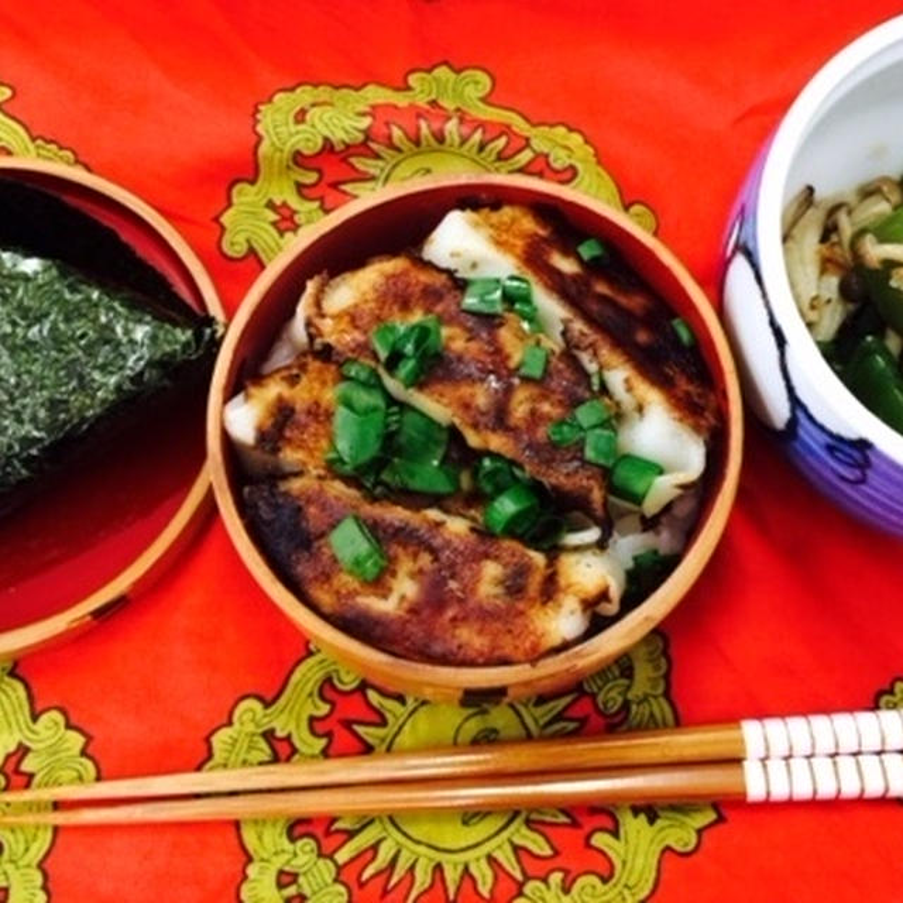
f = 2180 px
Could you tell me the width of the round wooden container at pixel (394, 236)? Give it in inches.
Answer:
5.0 inches
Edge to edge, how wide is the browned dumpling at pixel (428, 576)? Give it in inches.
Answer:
1.3 inches
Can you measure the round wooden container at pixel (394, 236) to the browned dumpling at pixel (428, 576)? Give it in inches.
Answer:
3.8 inches
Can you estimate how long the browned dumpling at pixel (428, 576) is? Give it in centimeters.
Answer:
8.4 centimeters
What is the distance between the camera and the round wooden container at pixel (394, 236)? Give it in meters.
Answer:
0.548 meters
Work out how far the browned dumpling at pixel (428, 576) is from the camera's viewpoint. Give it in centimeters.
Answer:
49.6 centimeters
